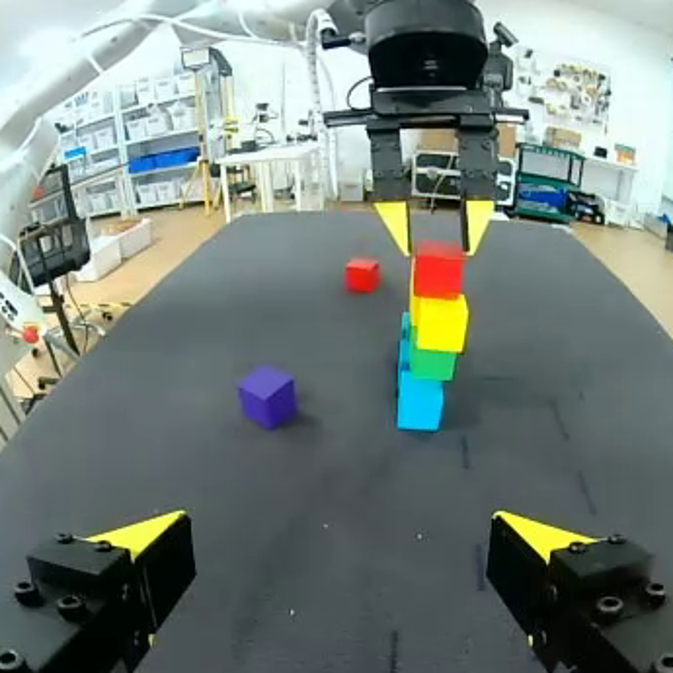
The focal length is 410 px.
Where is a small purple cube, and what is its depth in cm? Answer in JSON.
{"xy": [268, 393], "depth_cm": 28.2}
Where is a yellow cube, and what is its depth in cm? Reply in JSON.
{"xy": [441, 320], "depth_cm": 25.8}
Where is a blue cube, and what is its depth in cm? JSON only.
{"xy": [418, 412], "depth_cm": 28.7}
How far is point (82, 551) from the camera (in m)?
0.062
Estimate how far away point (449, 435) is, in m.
0.288
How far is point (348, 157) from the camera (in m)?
3.908
